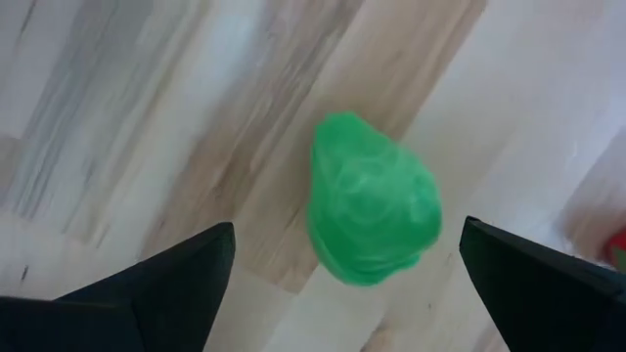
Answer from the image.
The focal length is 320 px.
If I'm looking through this camera, how far away is the point at (528, 283)?
(a) 111 mm
(b) 76 mm
(c) 51 mm
-> b
If I'm looking through this camera, how far away is the point at (195, 34)?
(a) 118 mm
(b) 78 mm
-> a
If I'm looking through this camera, how far away is the point at (181, 212)?
(a) 51 mm
(b) 83 mm
(c) 135 mm
-> c
If I'm looking through this camera, how far away is the point at (156, 168)?
(a) 62 mm
(b) 268 mm
(c) 129 mm
(d) 559 mm
-> c
